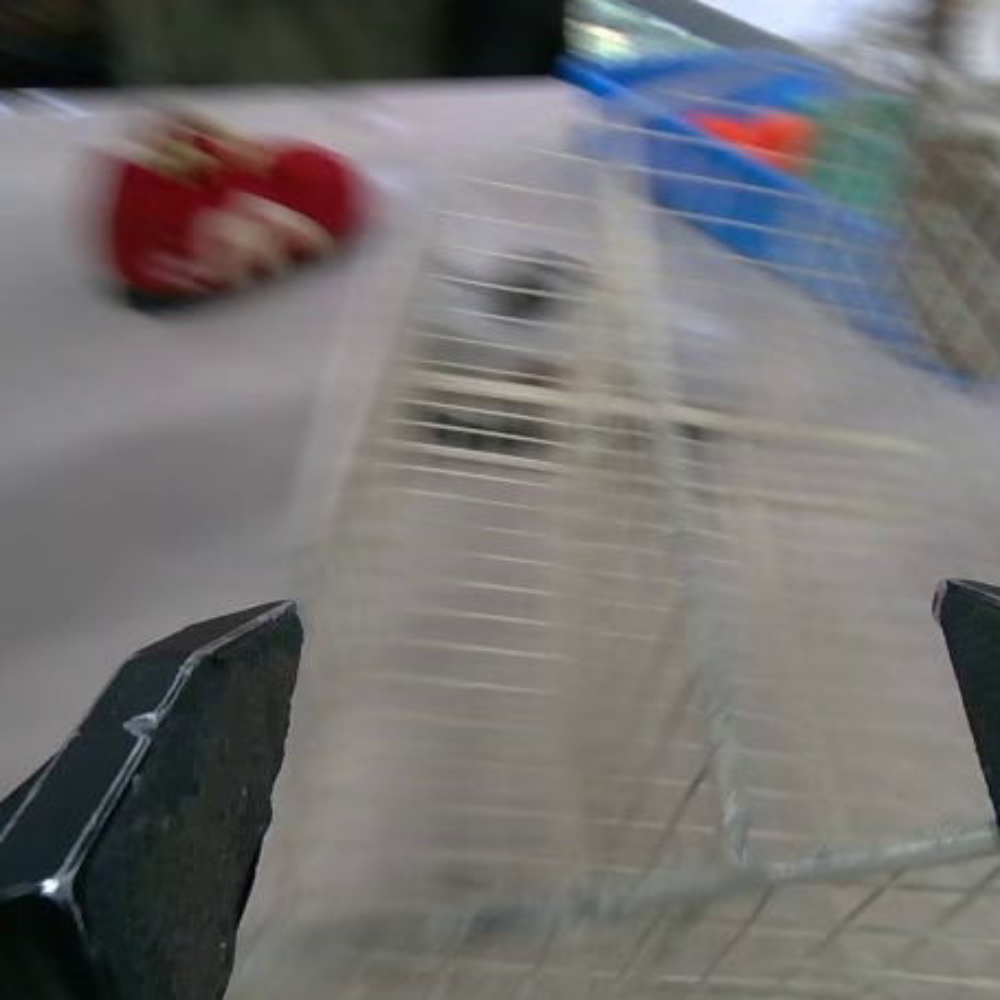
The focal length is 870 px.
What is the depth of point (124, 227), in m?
0.378
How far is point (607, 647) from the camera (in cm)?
27.2
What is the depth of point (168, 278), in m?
0.385
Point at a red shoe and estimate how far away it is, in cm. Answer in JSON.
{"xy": [220, 209], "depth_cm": 39.6}
